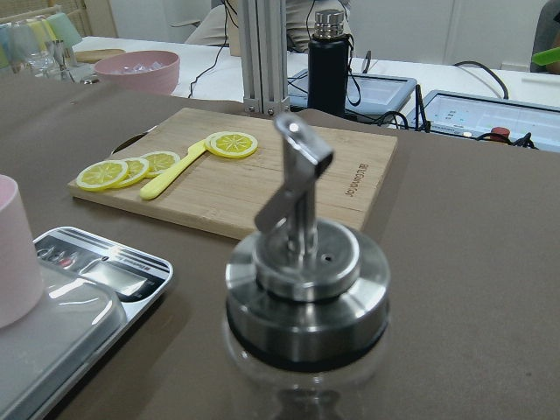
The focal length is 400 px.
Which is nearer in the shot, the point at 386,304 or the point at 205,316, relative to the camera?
the point at 386,304

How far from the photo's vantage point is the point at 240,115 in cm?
59.8

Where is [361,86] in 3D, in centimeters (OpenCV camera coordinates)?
(18.6, -28.2, 93.1)

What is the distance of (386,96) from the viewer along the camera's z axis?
0.87 metres

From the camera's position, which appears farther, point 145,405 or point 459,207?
point 459,207

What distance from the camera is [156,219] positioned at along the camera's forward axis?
42.5cm

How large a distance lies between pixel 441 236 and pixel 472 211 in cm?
5.9

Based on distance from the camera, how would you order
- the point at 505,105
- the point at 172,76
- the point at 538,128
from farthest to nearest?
the point at 172,76 → the point at 505,105 → the point at 538,128

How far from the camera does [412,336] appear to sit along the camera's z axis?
0.30 meters

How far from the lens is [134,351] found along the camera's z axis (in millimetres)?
294

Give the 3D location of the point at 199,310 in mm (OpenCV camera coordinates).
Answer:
(-65, 81, 323)

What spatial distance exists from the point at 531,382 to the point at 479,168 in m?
0.28

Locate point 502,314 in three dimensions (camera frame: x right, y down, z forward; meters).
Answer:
(0.169, 0.081, 0.309)

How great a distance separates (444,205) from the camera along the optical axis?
42.6 centimetres

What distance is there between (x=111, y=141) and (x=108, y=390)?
403 mm

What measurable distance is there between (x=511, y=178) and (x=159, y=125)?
0.46 meters

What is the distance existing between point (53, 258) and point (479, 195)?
0.42 meters

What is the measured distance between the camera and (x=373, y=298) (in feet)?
0.38

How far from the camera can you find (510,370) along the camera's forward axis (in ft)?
0.89

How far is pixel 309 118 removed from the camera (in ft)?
1.97

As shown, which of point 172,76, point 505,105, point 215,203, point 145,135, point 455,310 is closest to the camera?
point 455,310

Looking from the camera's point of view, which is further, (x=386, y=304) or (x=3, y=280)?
(x=3, y=280)

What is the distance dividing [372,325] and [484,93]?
39.02 inches
